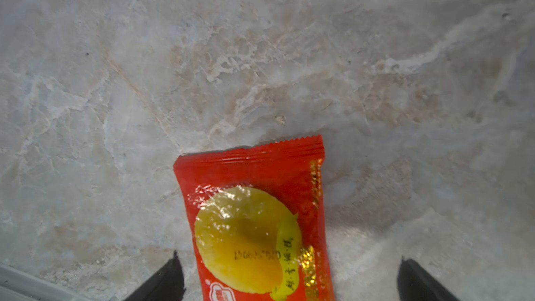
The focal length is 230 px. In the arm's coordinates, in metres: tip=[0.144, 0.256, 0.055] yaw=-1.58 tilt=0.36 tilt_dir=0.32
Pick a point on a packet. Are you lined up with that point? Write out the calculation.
Packet: pixel (251, 192)
Where the gripper would land: (295, 237)
Offset right in the picture ≈ -0.023 m
Offset up in the picture ≈ 0.023 m
Picture right, in the arm's axes = (cos(yaw), sin(yaw)) = (cos(-1.58), sin(-1.58)) = (-0.009, -1.000)
Picture up, in the arm's axes = (-sin(yaw), cos(yaw)) = (1.000, -0.009)
Move = offset right × picture right + offset up × picture up = -0.023 × (-0.009, -1.000) + 0.023 × (1.000, -0.009) = (0.023, 0.023) m
New position = tip + move = (0.144, 0.256) + (0.023, 0.023) = (0.167, 0.279) m
Length of the move = √(0.023² + 0.023²) = 0.033 m
Lined up (within 0.02 m)? 0.033 ≥ 0.02, so no
